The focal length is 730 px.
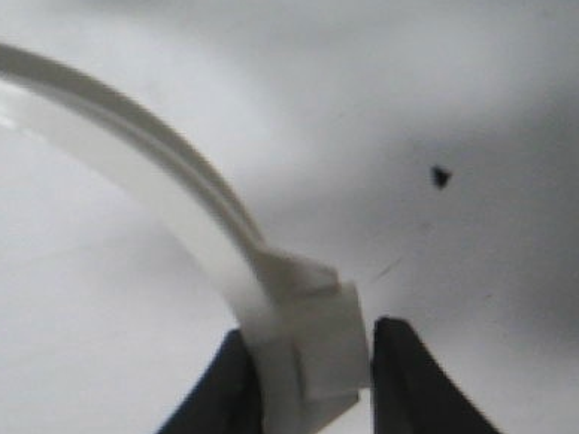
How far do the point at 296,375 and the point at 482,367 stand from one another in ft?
0.317

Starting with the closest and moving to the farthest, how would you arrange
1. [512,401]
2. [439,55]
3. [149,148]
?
1. [149,148]
2. [439,55]
3. [512,401]

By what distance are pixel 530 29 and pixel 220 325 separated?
10.3 centimetres

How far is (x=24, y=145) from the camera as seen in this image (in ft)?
0.581

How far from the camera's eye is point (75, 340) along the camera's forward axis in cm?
19.2

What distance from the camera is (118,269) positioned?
0.608ft

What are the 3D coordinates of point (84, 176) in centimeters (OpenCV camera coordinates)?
(-4.9, -1.0, 17.8)

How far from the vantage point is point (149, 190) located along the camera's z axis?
0.320 feet

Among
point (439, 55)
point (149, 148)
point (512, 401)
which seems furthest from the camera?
point (512, 401)

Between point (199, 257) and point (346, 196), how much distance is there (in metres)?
0.080

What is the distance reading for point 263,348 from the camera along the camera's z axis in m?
0.101

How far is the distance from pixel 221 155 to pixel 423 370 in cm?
9.3

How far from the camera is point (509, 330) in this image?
18.3 cm

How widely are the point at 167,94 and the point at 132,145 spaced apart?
7.8cm

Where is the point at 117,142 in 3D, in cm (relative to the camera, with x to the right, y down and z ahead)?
(-2.2, -1.0, 9.5)

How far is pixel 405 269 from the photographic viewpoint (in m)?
0.180

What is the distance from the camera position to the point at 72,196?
0.180 meters

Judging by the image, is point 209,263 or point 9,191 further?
point 9,191

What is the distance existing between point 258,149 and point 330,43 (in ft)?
0.098

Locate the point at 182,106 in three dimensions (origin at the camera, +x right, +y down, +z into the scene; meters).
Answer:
(-0.025, -0.026, 0.172)

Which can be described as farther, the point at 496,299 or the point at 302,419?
the point at 496,299

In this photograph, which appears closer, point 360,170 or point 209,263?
point 209,263

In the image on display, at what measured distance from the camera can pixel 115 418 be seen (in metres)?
0.198
